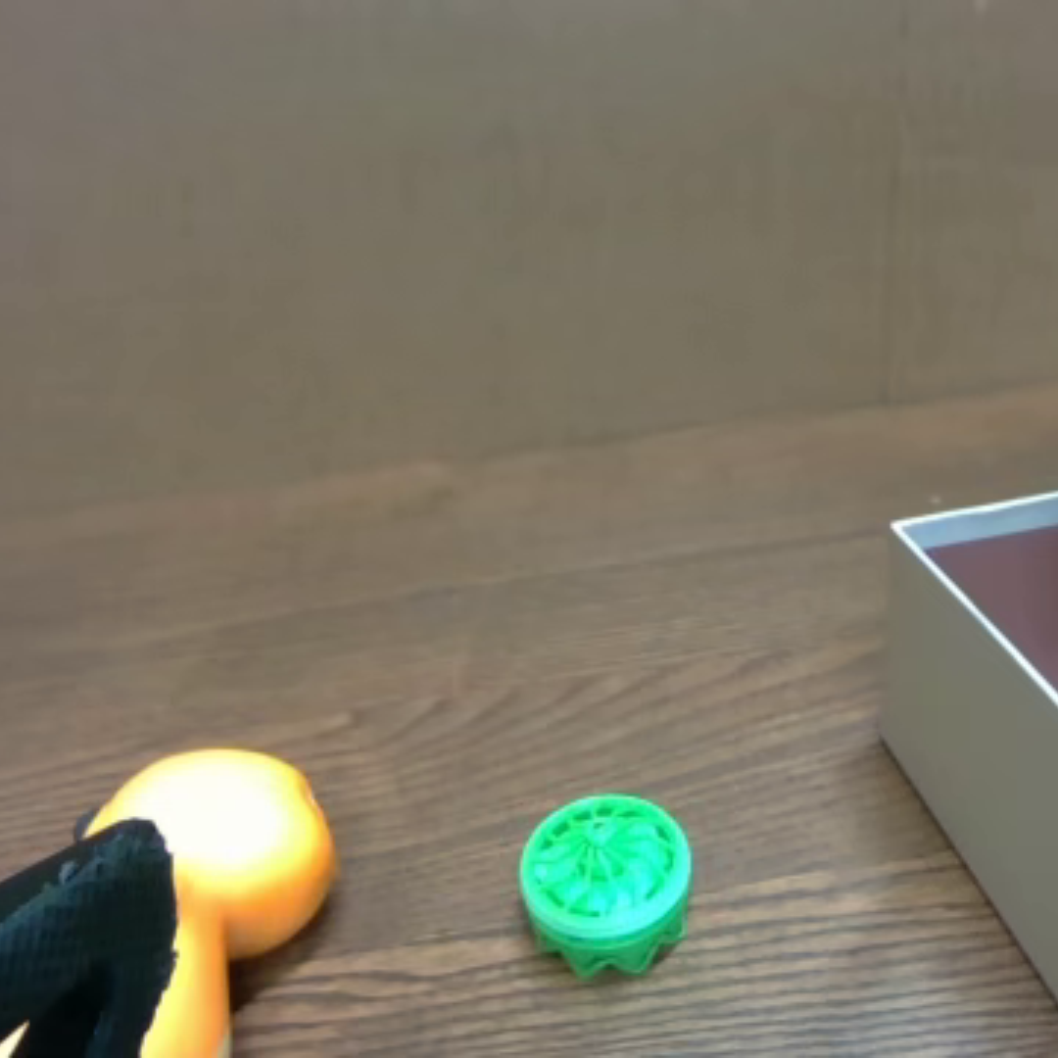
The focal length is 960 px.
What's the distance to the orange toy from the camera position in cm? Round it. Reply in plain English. The camera sees the orange toy at a depth of 27 cm.
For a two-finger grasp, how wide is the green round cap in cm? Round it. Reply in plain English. In reality, the green round cap is 5 cm wide.
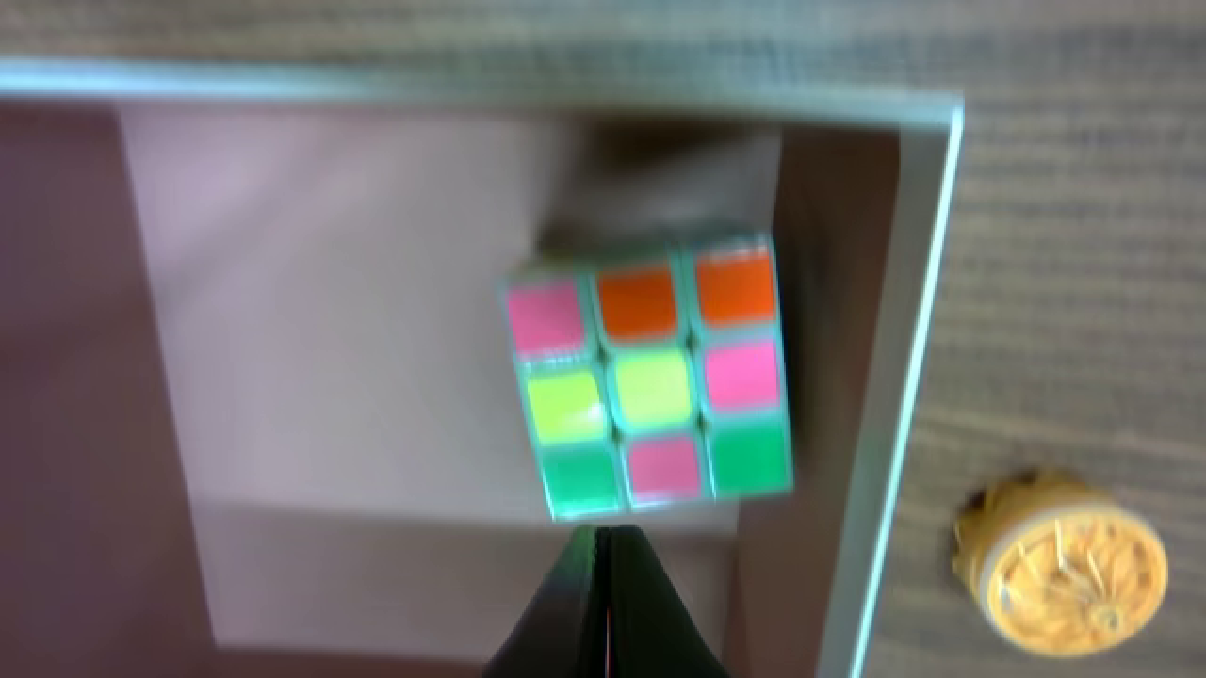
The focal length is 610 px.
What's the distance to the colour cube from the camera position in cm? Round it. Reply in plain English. The camera sees the colour cube at a depth of 13 cm.
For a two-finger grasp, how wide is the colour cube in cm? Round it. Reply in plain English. In reality, the colour cube is 6 cm wide.
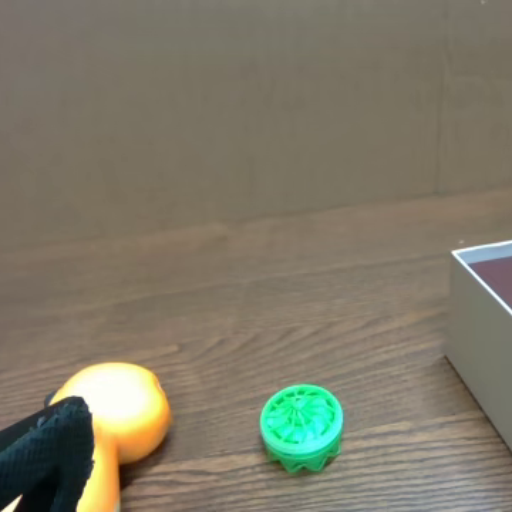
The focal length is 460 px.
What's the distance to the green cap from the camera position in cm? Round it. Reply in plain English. The camera sees the green cap at a depth of 28 cm.
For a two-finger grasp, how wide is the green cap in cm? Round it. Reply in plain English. In reality, the green cap is 5 cm wide.
